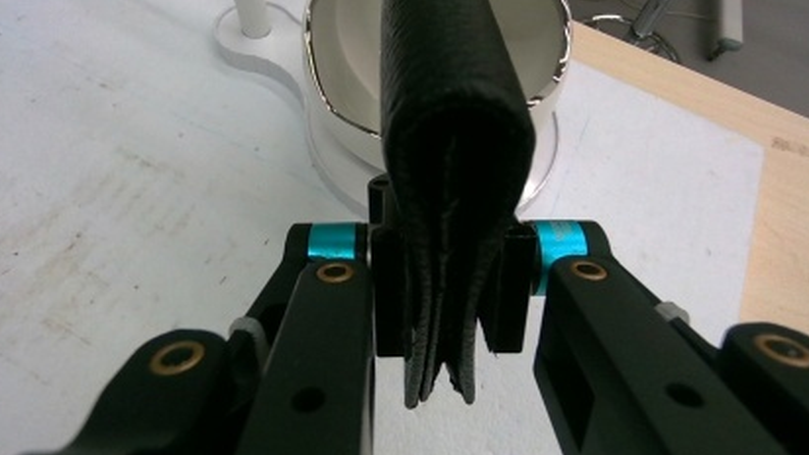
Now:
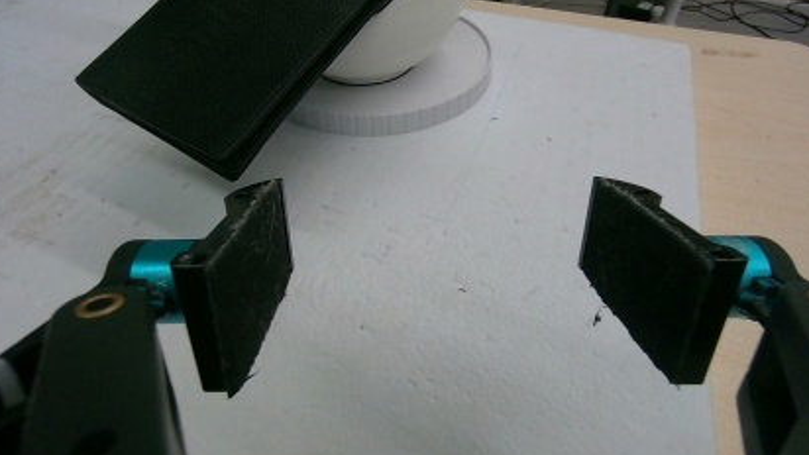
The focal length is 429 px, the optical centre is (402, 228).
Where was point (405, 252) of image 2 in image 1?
[444, 406]
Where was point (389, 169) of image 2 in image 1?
hidden
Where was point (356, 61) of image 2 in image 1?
hidden
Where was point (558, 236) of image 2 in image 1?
hidden
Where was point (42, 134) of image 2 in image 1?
[60, 172]
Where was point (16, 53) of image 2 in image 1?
[14, 25]
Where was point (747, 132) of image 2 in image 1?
[791, 269]
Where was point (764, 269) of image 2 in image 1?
on the gripper
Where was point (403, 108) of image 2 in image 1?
hidden
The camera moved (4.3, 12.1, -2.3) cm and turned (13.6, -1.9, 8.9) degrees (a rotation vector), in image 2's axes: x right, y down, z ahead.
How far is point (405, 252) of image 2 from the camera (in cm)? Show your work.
In image 1: (444, 406)
Lens distortion: small
Corrected for the turn = (444, 406) rotated by (-13.6, 1.9, -8.9) degrees = (505, 530)
Parallax in y = 530 - 252 = 278 px
Pixels from centre = 530 - 228 = 302 px
Depth = (focal length * move down - pixels from centre * move ahead) / parallax = (429 * 12.1 - 302 * (-2.3)) / 278 = (5190.9 - (-694.6)) / 278 = 5885.5 / 278 = 21.2 cm
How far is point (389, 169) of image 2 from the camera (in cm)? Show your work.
In image 1: hidden, so can't triangulate
Estimated depth ~ 24.8 cm
